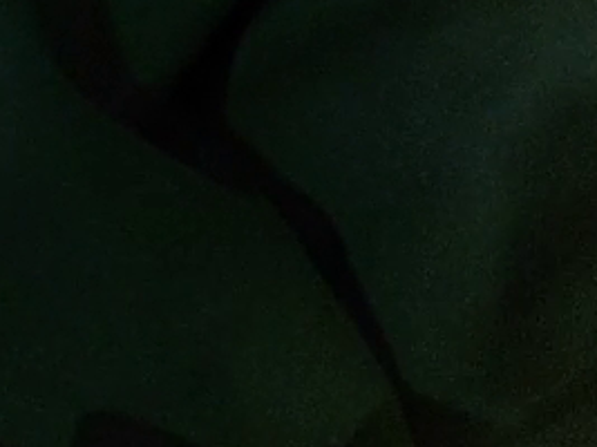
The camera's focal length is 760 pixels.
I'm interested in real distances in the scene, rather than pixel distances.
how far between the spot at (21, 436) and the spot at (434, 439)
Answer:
My estimate is 71 mm.
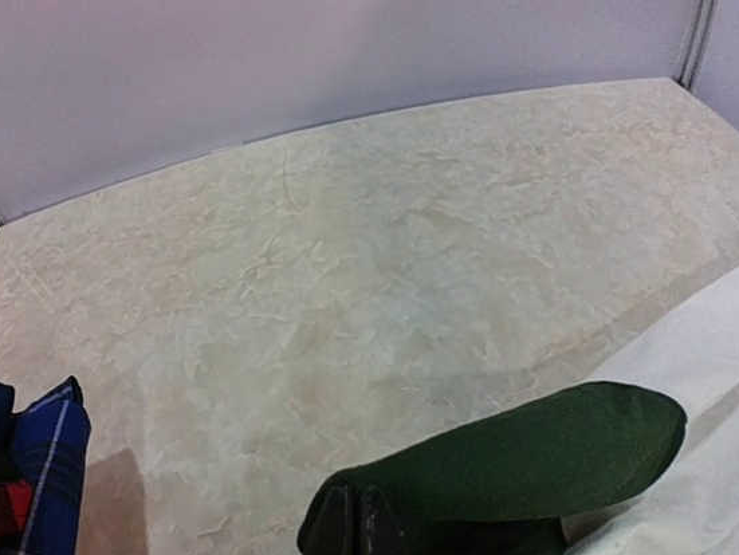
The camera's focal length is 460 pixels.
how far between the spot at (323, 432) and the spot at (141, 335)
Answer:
My estimate is 190 mm.
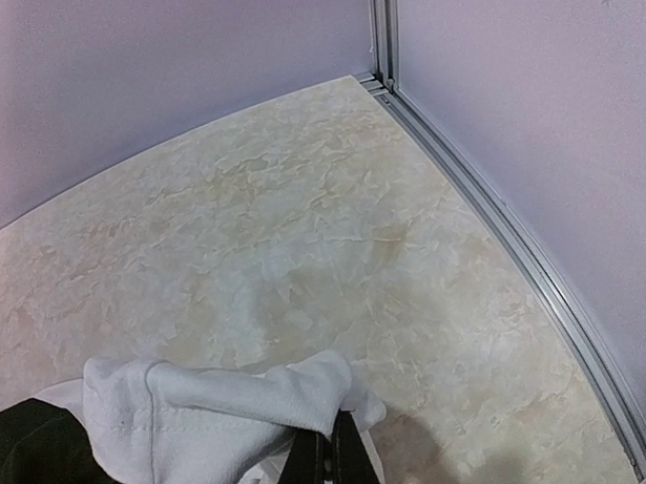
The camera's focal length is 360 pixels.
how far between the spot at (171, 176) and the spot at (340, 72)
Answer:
My estimate is 303 mm.
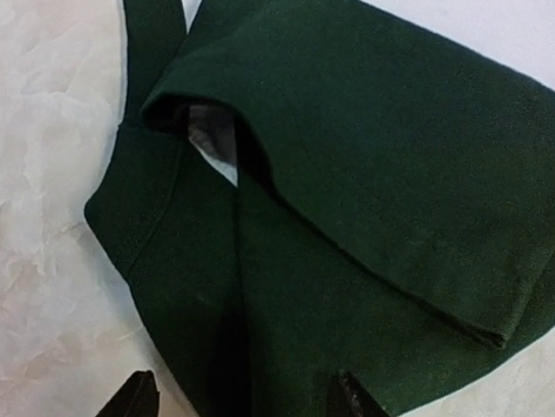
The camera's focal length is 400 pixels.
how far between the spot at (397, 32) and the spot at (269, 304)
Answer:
My estimate is 124 mm.
